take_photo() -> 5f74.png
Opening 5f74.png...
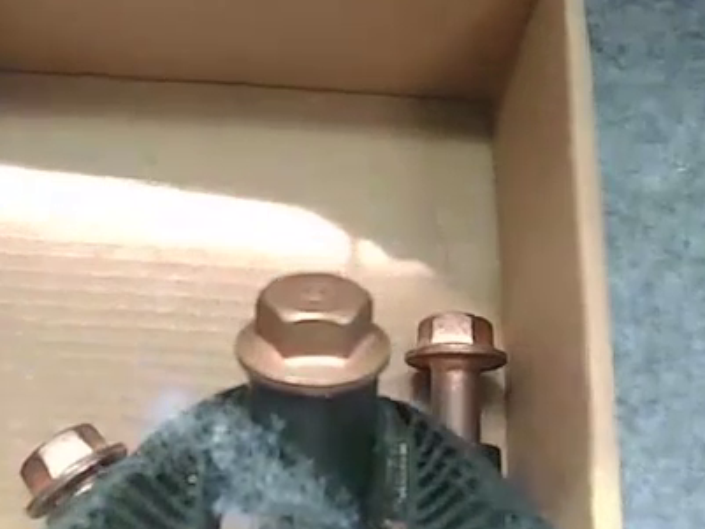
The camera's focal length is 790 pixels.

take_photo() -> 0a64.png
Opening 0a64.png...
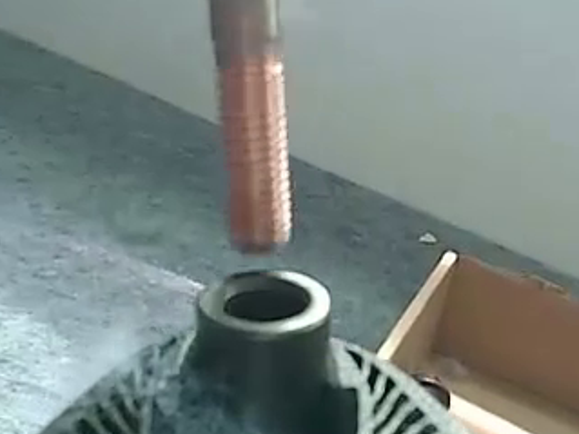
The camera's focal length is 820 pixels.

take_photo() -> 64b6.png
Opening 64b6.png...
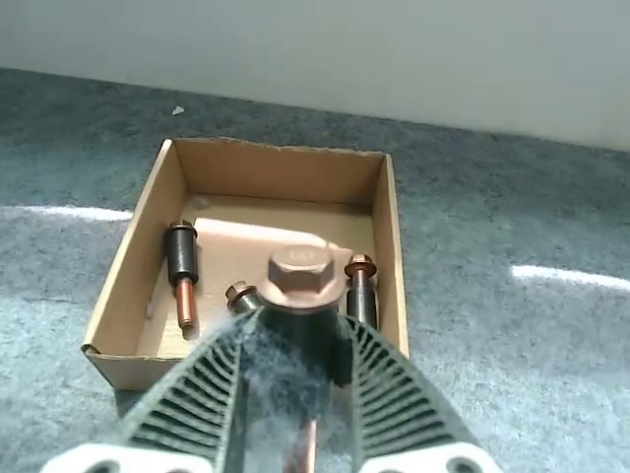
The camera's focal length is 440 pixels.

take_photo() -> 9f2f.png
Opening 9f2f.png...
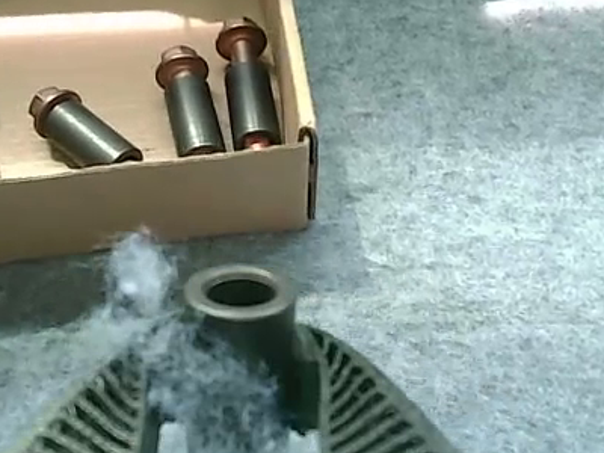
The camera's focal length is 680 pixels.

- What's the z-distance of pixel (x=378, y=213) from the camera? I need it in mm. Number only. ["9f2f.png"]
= 244
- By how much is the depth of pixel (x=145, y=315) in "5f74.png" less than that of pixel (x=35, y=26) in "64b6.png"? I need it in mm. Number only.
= 221
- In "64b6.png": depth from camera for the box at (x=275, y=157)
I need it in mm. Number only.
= 307
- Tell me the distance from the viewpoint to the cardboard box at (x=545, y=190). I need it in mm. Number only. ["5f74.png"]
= 148
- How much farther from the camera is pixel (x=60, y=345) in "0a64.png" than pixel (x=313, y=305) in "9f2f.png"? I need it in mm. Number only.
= 98
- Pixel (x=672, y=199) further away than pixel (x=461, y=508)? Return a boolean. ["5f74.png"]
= True
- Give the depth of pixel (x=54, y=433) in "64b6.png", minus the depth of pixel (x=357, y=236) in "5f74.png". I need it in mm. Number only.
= 42
